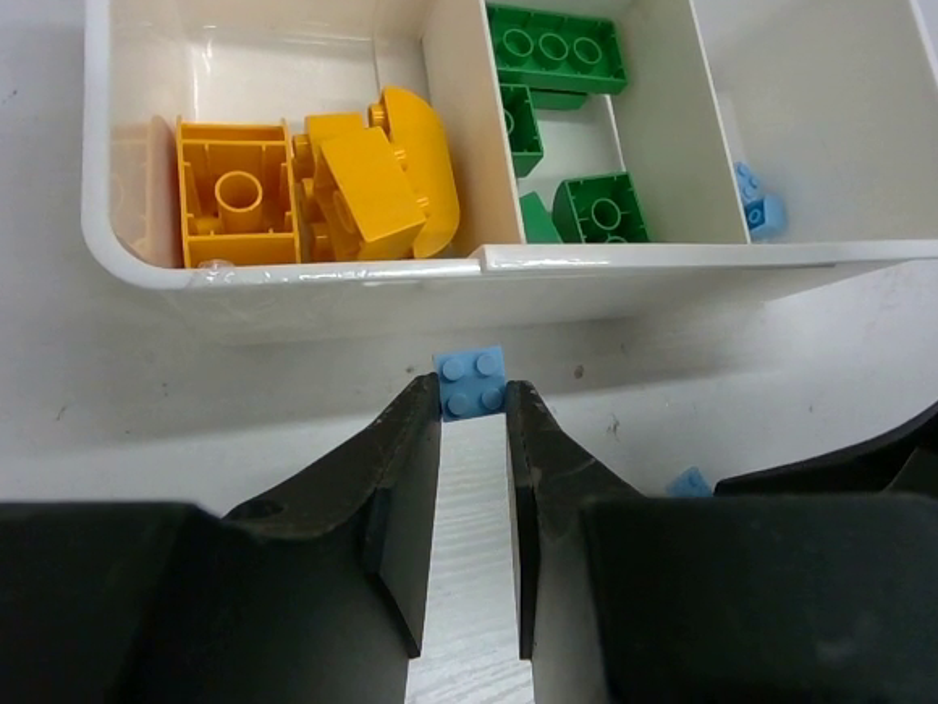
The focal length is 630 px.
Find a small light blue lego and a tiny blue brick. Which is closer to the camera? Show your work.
Small light blue lego: at (754, 195), depth: about 29.7 cm
Tiny blue brick: at (474, 379), depth: about 15.1 cm
Compare the depths: 15.1 < 29.7
Closer: tiny blue brick
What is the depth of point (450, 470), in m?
0.230
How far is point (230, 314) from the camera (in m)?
0.163
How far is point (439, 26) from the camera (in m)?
0.239
